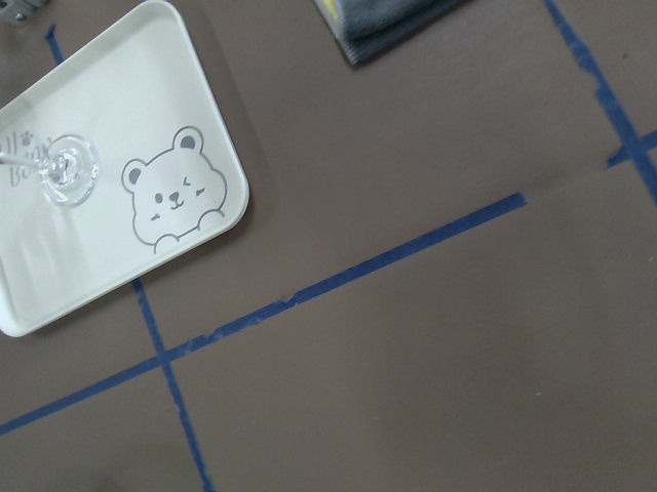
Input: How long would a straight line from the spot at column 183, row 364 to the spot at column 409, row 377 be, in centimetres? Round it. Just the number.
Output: 20
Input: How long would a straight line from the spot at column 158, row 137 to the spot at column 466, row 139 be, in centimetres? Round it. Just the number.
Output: 27
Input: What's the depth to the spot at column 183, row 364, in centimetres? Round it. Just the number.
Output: 41
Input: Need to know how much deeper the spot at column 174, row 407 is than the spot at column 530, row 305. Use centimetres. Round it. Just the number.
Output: 9
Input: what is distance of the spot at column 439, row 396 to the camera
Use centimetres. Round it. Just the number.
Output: 34
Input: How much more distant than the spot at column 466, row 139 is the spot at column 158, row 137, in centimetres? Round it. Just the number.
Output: 9
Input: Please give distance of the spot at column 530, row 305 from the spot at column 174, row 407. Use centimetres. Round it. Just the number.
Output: 30
